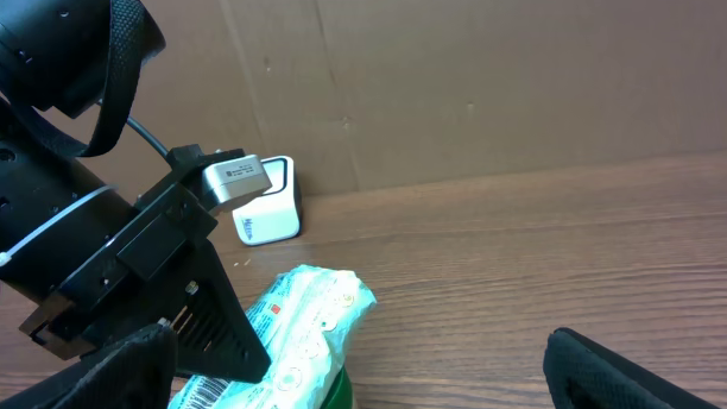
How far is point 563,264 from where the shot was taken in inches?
15.12

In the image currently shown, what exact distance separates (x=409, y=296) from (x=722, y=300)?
0.255 meters

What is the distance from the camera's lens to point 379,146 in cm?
61.9

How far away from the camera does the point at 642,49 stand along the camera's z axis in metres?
0.484

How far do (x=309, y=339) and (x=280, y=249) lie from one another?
1.144ft

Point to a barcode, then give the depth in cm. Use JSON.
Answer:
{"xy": [213, 397], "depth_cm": 18.4}

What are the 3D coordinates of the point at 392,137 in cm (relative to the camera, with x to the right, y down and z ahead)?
(4.6, -10.5, 60.7)

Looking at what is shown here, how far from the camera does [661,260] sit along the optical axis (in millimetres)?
359

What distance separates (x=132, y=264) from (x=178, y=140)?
610 millimetres

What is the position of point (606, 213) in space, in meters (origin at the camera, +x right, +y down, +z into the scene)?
(0.283, 0.010, 0.447)

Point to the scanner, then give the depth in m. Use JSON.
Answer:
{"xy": [269, 212], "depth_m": 0.530}

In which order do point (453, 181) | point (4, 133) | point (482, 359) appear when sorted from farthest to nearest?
point (453, 181)
point (482, 359)
point (4, 133)

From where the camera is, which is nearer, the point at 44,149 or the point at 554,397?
the point at 554,397

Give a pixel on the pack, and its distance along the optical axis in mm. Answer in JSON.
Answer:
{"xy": [309, 315], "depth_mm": 202}

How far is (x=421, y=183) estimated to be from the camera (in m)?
0.630

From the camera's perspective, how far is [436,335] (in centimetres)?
33.6

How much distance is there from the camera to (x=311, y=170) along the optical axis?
664 millimetres

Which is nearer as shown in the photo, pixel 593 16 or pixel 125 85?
pixel 125 85

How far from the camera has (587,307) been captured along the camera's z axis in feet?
1.075

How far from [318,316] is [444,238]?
0.979 feet
